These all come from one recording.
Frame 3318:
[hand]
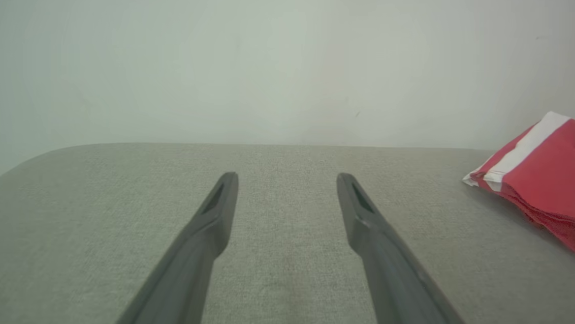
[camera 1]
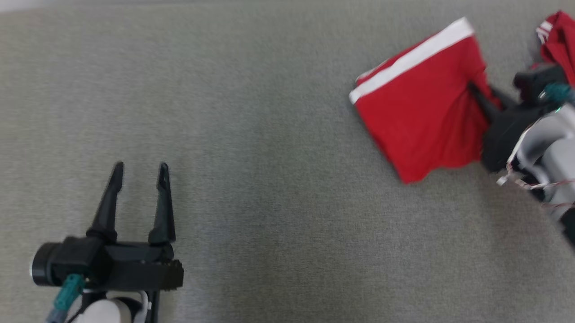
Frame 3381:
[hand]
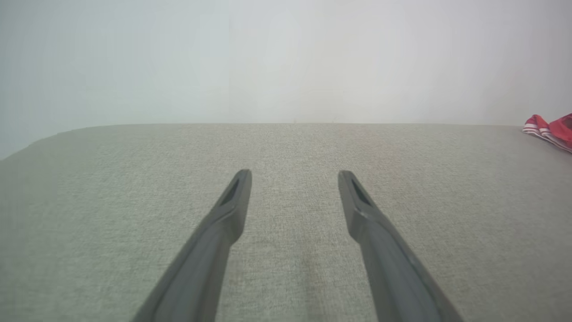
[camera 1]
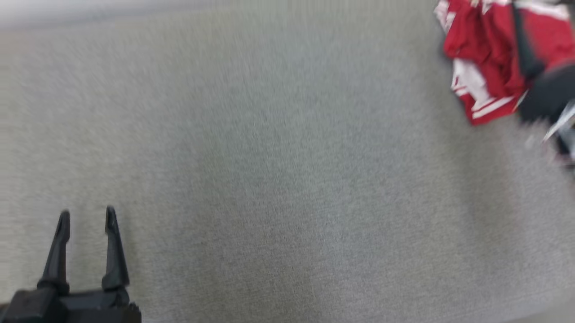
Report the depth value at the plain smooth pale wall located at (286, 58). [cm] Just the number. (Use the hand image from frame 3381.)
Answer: 47.9
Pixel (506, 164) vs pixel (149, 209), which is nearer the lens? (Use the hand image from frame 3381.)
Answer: pixel (149, 209)
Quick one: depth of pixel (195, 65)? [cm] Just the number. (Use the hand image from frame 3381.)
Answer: 46.3
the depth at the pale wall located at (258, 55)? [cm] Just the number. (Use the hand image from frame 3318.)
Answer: 49.2
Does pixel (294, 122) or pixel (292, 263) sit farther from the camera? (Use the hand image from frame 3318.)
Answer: pixel (294, 122)
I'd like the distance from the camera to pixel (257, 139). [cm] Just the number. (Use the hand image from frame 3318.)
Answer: 57.4
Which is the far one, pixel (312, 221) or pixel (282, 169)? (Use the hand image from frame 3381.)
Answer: pixel (282, 169)
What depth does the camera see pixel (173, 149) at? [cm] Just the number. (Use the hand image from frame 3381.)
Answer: 27.5
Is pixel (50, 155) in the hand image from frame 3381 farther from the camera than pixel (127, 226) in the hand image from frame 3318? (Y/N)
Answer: Y
